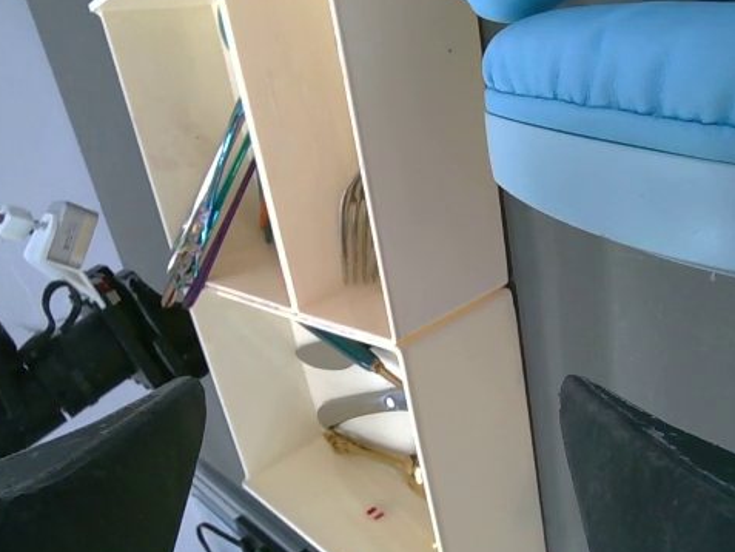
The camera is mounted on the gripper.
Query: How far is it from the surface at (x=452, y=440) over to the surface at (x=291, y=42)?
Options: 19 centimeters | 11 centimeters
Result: 19 centimeters
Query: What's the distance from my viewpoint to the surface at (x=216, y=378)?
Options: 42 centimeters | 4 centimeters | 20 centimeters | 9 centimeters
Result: 42 centimeters
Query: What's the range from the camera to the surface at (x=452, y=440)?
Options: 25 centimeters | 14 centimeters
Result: 25 centimeters
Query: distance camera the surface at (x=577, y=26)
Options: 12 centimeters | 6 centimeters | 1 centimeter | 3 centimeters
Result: 12 centimeters
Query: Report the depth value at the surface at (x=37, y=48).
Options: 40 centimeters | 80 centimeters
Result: 80 centimeters
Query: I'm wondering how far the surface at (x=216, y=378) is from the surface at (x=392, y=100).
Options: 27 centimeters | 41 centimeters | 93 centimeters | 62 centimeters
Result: 27 centimeters
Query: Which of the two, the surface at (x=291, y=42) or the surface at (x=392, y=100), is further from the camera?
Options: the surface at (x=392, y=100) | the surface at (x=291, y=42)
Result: the surface at (x=291, y=42)
